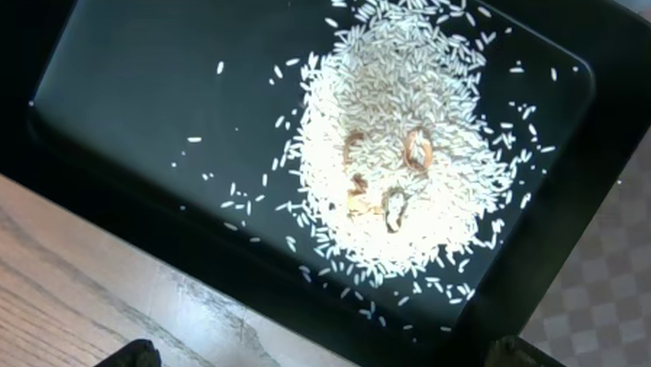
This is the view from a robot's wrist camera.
[request] What's the camera depth reading for point (18,0)?
[reply] 20.6 centimeters
[request] How far is point (353,360) from where the picture was taken?
[reply] 21.0 centimeters
[request] how far apart point (18,0) and point (312,55)
[reply] 13.3 centimeters
[request] Please give distance of point (502,151) from point (353,360).
[reply] 12.5 centimeters
